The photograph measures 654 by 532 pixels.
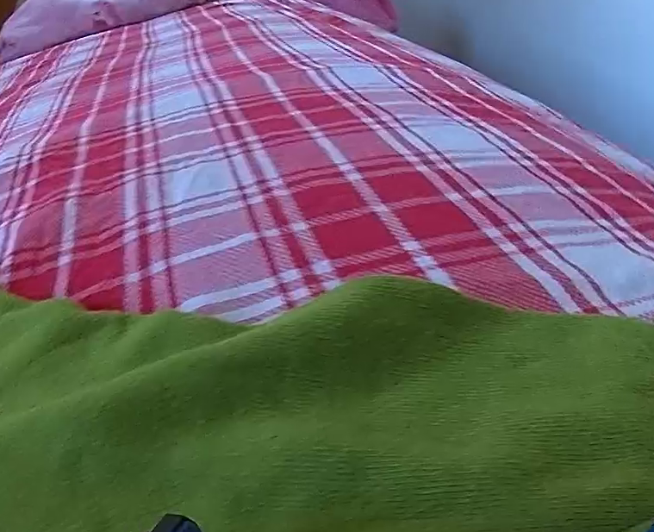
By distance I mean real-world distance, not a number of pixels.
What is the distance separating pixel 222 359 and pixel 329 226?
4.09 inches

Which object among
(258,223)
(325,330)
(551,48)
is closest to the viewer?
(325,330)

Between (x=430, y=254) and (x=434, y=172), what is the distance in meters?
0.084

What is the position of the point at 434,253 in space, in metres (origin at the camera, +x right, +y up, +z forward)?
(0.046, 0.006, 0.223)

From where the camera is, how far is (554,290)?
0.659ft

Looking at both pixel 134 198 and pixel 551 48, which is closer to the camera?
pixel 134 198

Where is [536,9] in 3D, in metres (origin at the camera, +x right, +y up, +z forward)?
(0.565, 0.781, 1.340)

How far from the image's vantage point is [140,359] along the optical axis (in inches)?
6.95

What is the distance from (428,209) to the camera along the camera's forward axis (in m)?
0.255

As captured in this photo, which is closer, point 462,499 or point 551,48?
point 462,499

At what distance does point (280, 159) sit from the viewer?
1.040ft

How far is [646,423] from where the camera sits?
0.131m

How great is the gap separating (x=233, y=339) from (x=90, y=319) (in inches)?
3.12

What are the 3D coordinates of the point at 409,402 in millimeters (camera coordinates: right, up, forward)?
(24, -39, 147)

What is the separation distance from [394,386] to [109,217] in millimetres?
208

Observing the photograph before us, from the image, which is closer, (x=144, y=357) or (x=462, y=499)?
(x=462, y=499)

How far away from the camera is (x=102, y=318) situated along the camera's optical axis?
206 mm

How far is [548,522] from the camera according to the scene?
108 mm

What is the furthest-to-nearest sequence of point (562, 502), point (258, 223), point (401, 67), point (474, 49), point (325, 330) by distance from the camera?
1. point (474, 49)
2. point (401, 67)
3. point (258, 223)
4. point (325, 330)
5. point (562, 502)

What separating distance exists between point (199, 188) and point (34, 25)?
3.602 feet

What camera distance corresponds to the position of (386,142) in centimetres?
32.7

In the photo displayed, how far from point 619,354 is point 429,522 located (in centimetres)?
9.4

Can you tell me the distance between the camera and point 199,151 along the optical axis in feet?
1.119
